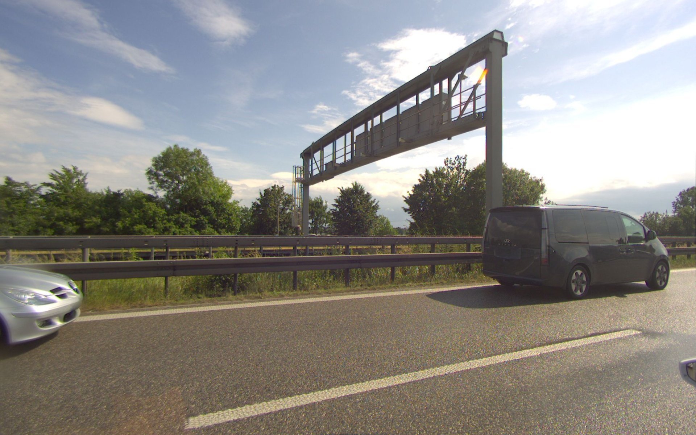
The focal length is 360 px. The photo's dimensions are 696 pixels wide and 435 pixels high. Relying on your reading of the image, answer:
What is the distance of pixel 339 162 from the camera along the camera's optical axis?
22.3 meters

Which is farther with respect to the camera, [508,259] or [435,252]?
[435,252]

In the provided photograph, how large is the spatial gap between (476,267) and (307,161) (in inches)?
933

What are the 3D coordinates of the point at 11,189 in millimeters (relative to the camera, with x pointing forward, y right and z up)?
(27663, -26264, 2252)

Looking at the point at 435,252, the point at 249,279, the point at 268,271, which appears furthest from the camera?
the point at 435,252

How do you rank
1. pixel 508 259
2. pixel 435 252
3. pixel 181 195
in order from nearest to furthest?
pixel 508 259
pixel 435 252
pixel 181 195

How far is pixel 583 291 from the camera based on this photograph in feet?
26.2

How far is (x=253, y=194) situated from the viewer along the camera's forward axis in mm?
45965

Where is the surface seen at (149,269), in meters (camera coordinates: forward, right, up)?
(6.59, -3.72, -0.88)

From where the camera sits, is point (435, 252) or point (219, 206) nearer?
point (435, 252)

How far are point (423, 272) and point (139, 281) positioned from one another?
6826mm

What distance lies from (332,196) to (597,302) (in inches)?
1569

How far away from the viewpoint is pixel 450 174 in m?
41.4

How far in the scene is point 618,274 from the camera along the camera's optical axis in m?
8.53

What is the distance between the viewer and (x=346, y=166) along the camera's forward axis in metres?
23.1

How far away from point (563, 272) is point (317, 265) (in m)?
5.24

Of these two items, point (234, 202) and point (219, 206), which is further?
point (234, 202)

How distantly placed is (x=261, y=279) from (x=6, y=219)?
2974cm

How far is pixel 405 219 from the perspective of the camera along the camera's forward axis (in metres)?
43.1

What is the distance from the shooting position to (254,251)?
8.43 meters

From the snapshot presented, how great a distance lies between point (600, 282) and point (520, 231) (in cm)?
378

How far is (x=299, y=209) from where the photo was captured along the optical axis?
30177mm

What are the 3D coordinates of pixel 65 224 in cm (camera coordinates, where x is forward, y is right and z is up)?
(2650, -2122, -32)
